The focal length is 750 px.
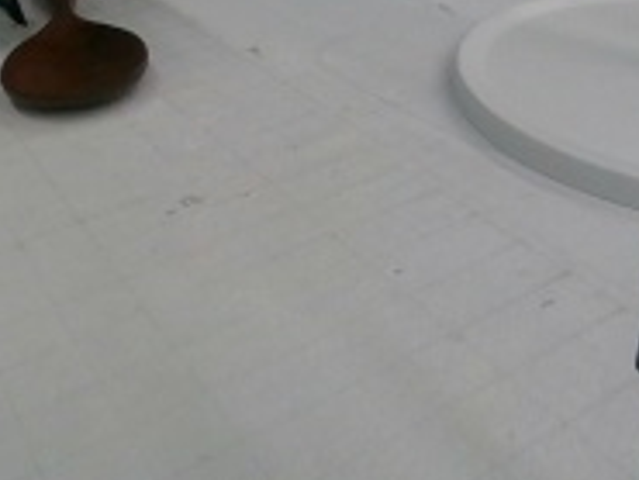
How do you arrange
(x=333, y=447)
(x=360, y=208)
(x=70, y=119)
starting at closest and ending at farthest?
(x=333, y=447)
(x=360, y=208)
(x=70, y=119)

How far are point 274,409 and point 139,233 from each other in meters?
0.095

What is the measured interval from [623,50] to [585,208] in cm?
12.2

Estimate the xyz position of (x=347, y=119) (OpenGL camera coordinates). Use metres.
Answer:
(0.011, 0.053, -0.334)

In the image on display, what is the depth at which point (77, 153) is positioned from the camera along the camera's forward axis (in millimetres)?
312

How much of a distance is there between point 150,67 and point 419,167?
6.48 inches

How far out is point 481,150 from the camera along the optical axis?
0.310 metres

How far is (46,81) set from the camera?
0.344m

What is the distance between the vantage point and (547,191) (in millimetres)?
286

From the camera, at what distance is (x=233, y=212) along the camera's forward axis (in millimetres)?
275

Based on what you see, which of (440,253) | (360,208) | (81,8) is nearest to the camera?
(440,253)

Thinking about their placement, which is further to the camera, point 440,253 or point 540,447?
point 440,253

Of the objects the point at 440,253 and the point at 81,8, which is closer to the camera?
the point at 440,253

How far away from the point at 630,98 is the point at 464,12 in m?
0.142

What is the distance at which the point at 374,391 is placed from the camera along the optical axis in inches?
8.19

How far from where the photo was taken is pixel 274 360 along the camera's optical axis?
0.216m

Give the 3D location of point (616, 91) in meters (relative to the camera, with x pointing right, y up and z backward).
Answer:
(0.120, 0.062, -0.327)

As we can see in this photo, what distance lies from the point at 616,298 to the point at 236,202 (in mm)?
129

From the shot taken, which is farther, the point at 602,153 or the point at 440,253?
the point at 602,153

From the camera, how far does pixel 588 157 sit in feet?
0.933

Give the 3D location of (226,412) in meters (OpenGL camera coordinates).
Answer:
(-0.025, -0.046, -0.201)

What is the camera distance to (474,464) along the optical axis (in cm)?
19.1

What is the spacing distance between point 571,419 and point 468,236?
3.08 inches
